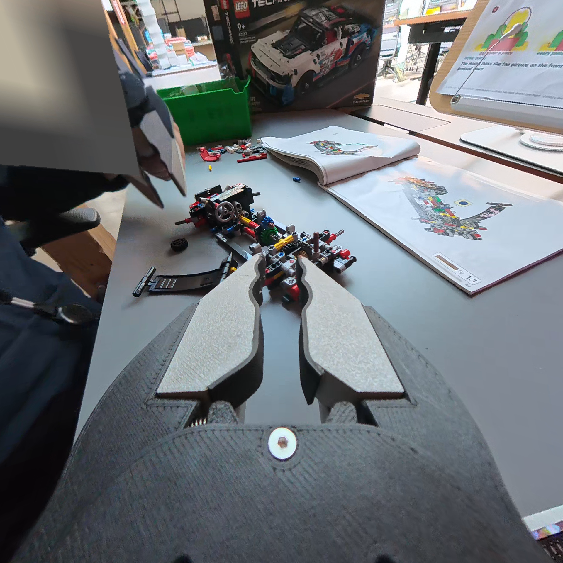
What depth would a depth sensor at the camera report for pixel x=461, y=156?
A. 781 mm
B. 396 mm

B

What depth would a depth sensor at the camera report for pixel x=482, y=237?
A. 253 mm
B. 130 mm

A

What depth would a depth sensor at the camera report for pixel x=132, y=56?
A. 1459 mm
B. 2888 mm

A

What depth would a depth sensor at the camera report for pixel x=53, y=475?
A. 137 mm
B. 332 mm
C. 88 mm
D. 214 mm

D

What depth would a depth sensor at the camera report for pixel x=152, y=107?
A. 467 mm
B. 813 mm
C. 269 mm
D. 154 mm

C

